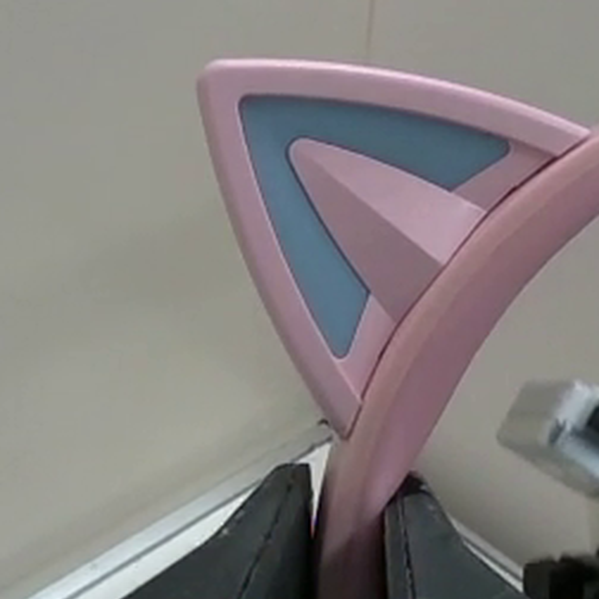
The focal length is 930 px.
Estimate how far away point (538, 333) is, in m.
0.822
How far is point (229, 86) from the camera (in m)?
0.125
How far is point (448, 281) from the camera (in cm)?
12.8
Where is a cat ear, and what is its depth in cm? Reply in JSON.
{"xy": [360, 172], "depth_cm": 12.9}
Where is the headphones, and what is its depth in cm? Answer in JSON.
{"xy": [398, 205], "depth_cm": 12.9}
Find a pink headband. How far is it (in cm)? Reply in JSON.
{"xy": [445, 255], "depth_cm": 13.0}
